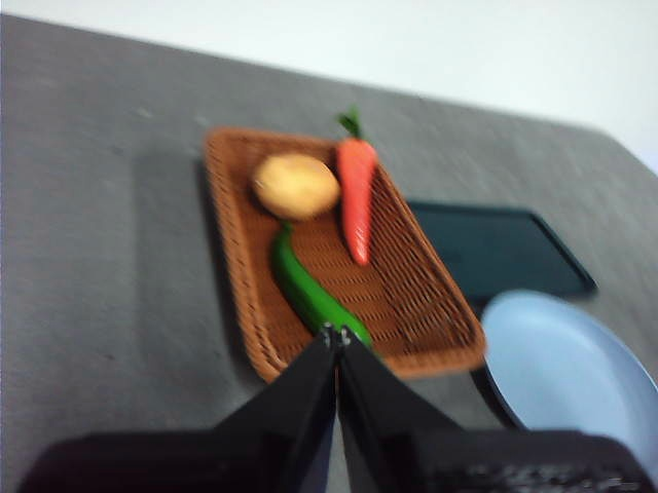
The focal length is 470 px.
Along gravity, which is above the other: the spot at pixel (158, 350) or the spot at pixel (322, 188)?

the spot at pixel (322, 188)

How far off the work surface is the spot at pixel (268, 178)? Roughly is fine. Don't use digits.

two inches

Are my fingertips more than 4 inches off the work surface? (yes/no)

yes

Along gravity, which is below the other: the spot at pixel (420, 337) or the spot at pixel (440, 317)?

the spot at pixel (420, 337)

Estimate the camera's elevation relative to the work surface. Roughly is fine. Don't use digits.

twelve inches

